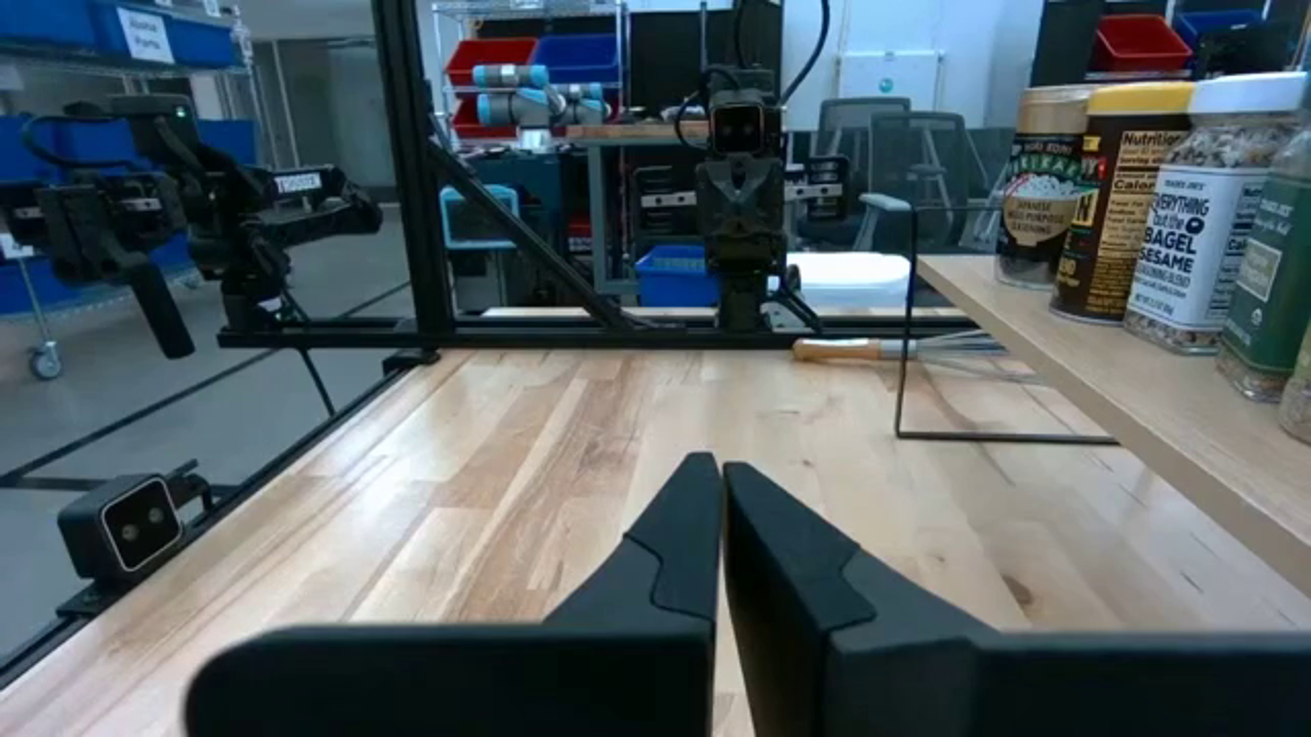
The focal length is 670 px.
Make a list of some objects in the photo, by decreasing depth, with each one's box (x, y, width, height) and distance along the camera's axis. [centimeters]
- gray office chair: [856, 113, 121, 141]; 345.6 cm
- blue plastic bin: [168, 18, 70, 50]; 325.2 cm
- red plastic bin: [451, 98, 67, 41]; 256.6 cm
- blue plastic bin: [531, 35, 88, 49]; 251.2 cm
- red plastic bin: [447, 37, 90, 49]; 250.4 cm
- whisk with wooden handle: [793, 330, 248, 53]; 72.8 cm
- small black camera: [57, 475, 127, 106]; 37.2 cm
- jar with tan lid: [996, 86, 98, 203]; 37.0 cm
- white labeled spice jar: [1125, 72, 182, 282]; 25.7 cm
- green labeled spice jar: [1217, 127, 94, 274]; 22.2 cm
- wooden shelf: [920, 256, 391, 336]; 19.7 cm

